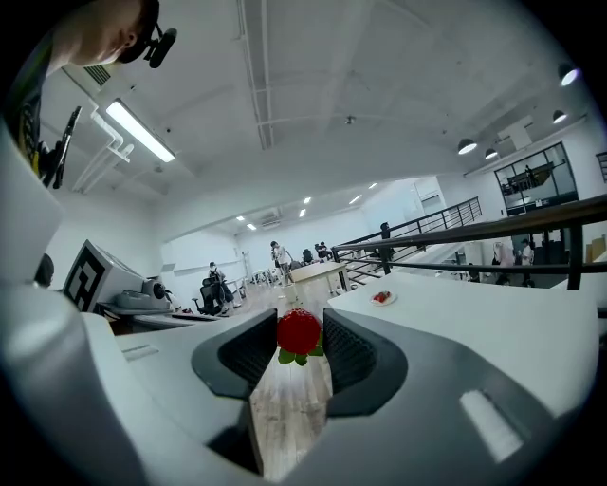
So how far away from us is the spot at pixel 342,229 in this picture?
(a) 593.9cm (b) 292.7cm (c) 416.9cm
(a) 593.9cm

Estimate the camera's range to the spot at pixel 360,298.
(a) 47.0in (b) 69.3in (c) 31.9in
(c) 31.9in

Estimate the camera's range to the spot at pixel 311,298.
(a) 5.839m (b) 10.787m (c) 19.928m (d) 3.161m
(d) 3.161m

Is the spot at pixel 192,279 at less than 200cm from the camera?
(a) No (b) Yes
(a) No

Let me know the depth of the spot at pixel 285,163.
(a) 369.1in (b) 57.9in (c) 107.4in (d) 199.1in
(c) 107.4in

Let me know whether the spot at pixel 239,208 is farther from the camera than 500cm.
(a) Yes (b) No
(b) No

